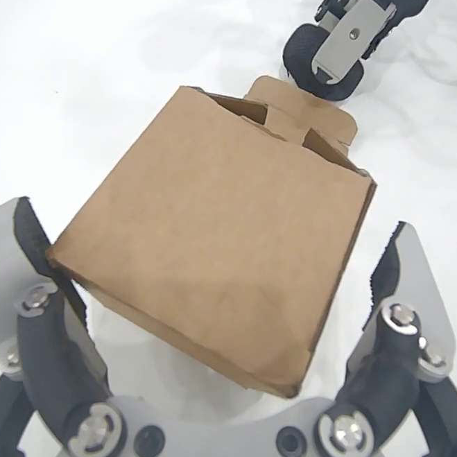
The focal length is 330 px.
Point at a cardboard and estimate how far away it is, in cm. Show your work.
Pixel: (218, 237)
Edge pixels: (126, 152), (340, 275)
Apparent size = sqrt((340 - 126)^2 + (275 - 152)^2) = 247 px
Actual size: about 8.1 cm
Distance = focal length * actual size / apparent size = 330 * 8.1 / 247 = 10.8 cm
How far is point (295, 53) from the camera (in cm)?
22.3
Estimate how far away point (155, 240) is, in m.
0.10
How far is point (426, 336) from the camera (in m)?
0.08
